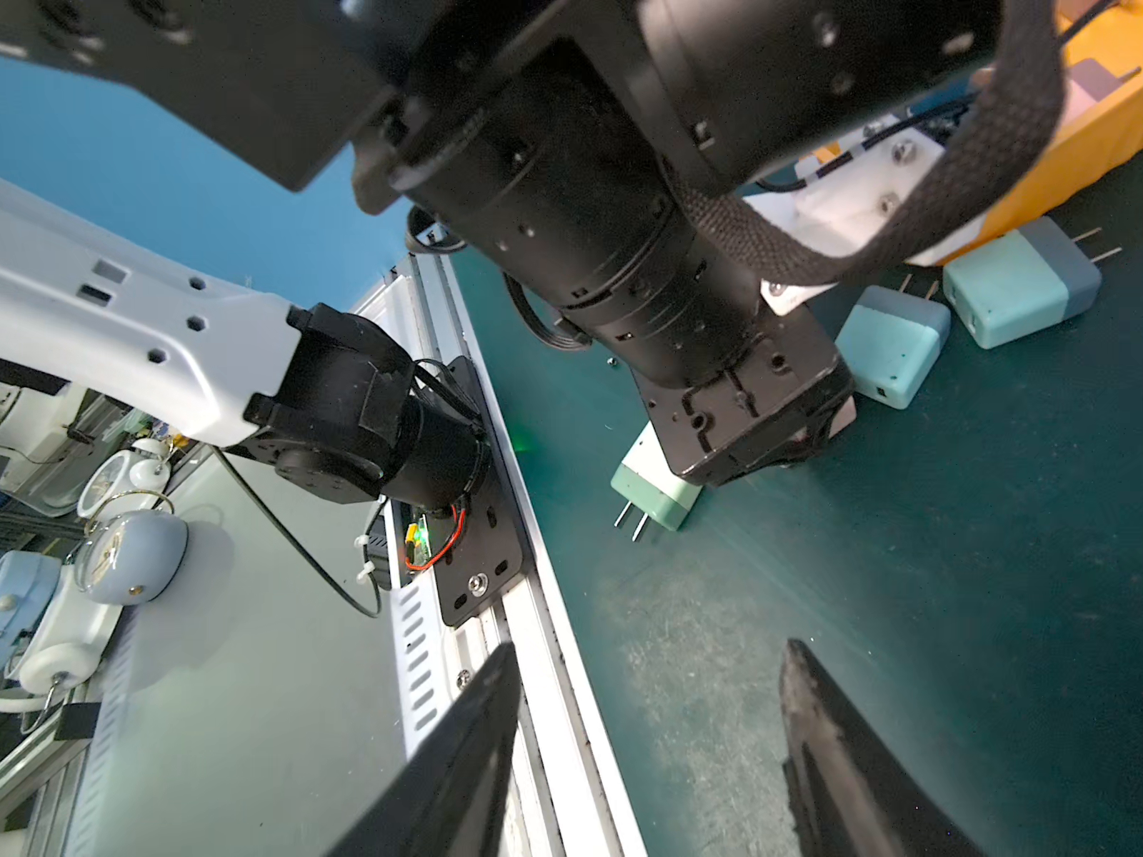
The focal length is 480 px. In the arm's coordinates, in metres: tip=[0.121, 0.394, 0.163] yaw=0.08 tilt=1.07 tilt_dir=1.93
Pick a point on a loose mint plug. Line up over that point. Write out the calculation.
Loose mint plug: pixel (650, 488)
Spot straight below the gripper: (805, 706)
Gap right in the picture ≈ -0.060 m
Gap up in the picture ≈ 0.095 m
Picture right, in the arm's axes = (cos(yaw), sin(yaw)) = (cos(0.08), sin(0.08)) = (0.997, 0.080)
Picture up, in the arm's axes = (-sin(yaw), cos(yaw)) = (-0.080, 0.997)
Move = gap right · picture right + gap up · picture up = -0.060 · (0.997, 0.080) + 0.095 · (-0.080, 0.997) = (-0.067, 0.090) m
Goal = tip + move = (0.121, 0.394) + (-0.067, 0.090) = (0.054, 0.484) m
Distance to move = √((-0.067)² + 0.090²) = 0.112 m
Already lined up (within 0.02 m)? 0.112 ≥ 0.02, so no
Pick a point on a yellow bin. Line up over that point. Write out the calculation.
Yellow bin: pixel (1141, 119)
Spot straight below the gripper: (805, 706)
Gap right in the picture ≈ 0.180 m
Gap up in the picture ≈ 0.196 m
Picture right, in the arm's axes = (cos(yaw), sin(yaw)) = (cos(0.08), sin(0.08)) = (0.997, 0.080)
Picture up, in the arm's axes = (-sin(yaw), cos(yaw)) = (-0.080, 0.997)
Move = gap right · picture right + gap up · picture up = 0.180 · (0.997, 0.080) + 0.196 · (-0.080, 0.997) = (0.164, 0.210) m
Goal = tip + move = (0.121, 0.394) + (0.164, 0.210) = (0.285, 0.604) m
Distance to move = √(0.164² + 0.210²) = 0.266 m
Already lined up (within 0.02 m)? 0.266 ≥ 0.02, so no
